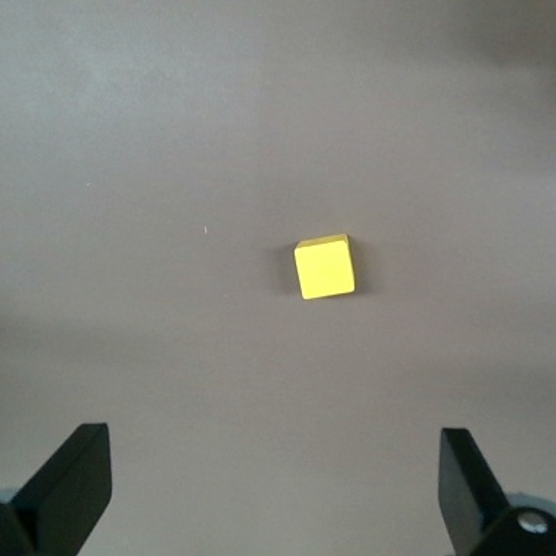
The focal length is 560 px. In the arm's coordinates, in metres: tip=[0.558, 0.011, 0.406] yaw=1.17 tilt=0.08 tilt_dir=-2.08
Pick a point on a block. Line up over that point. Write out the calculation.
Block: at (324, 267)
Where the gripper would land: (331, 259)
Gap right in the image ~ -0.006 m
Gap up in the image ~ -0.008 m
Image right, in the arm's axes = (cos(yaw), sin(yaw)) = (cos(1.17), sin(1.17)) = (0.390, 0.921)
Image up, in the arm's axes = (-sin(yaw), cos(yaw)) = (-0.921, 0.390)
Move = gap right * image right + gap up * image up = -0.006 * (0.390, 0.921) + (-0.008) * (-0.921, 0.390) = (0.005, -0.009) m
Goal = tip + move = (0.558, 0.011) + (0.005, -0.009) = (0.563, 0.002) m
Distance to move = sqrt(0.005**2 + (-0.009)**2) = 0.010 m
Lined up before moving (within 0.02 m)? 0.010 < 0.02, so yes
